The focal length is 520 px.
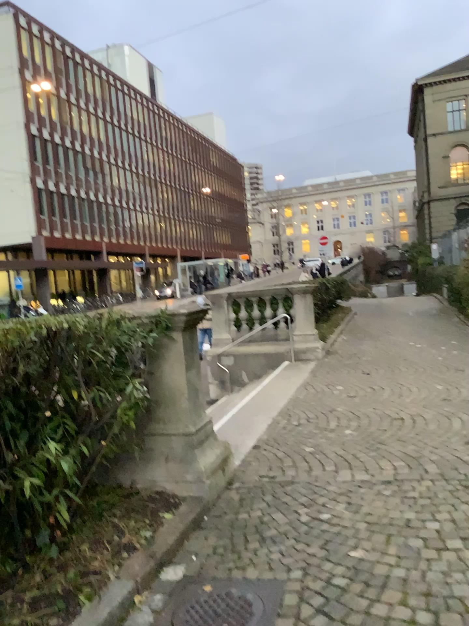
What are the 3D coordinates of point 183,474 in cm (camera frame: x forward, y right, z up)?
(390, -38, -127)

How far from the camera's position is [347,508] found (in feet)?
11.4

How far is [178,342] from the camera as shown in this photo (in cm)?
394

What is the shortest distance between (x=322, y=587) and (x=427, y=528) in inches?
32.6

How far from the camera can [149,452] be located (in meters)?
3.89

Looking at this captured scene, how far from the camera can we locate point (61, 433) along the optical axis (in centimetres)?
302

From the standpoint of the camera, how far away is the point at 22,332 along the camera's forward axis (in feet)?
8.64

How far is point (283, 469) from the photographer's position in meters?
4.31

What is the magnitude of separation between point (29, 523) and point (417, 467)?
2817 millimetres

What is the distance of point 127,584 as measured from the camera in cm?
273

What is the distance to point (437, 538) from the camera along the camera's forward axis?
2.97 m

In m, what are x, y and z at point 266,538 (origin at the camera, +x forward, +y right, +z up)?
(3.23, 0.21, -1.45)

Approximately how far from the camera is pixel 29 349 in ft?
9.37

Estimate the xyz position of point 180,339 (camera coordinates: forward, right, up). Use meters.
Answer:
(3.95, -0.40, -0.26)

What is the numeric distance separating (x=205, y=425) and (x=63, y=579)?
165 cm

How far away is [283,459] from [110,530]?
177cm

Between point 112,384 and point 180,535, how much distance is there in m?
1.06
